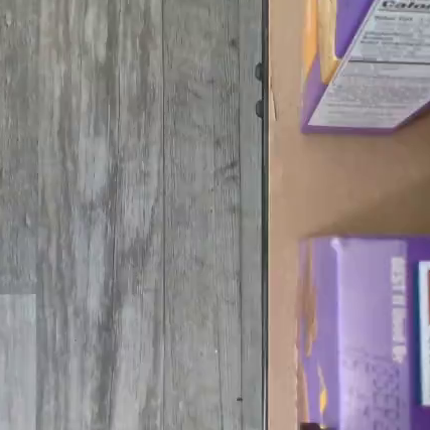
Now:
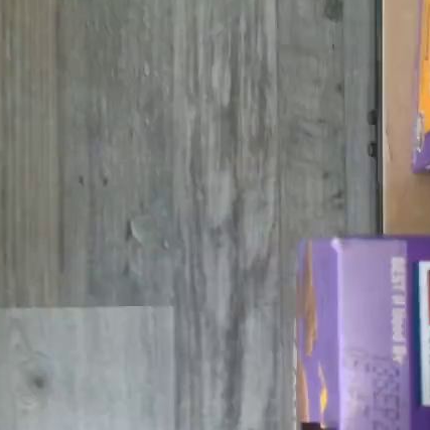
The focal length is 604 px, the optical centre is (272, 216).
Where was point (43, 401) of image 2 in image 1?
out of view
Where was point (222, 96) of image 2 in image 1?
[96, 49]
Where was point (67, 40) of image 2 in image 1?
out of view
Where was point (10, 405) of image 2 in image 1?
out of view
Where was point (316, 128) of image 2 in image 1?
[207, 89]
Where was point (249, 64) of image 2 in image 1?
[129, 15]
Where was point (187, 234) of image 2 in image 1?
[54, 209]
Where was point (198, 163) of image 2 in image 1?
[68, 127]
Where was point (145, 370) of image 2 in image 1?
[2, 367]
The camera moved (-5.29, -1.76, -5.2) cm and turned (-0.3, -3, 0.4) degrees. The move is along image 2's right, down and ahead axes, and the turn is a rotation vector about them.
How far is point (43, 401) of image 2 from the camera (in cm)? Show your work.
Match in image 1: out of view, so can't triangulate
Depth by eye: about 42.6 cm
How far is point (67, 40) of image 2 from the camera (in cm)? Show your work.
Match in image 1: out of view, so can't triangulate
Depth by eye: about 43.3 cm
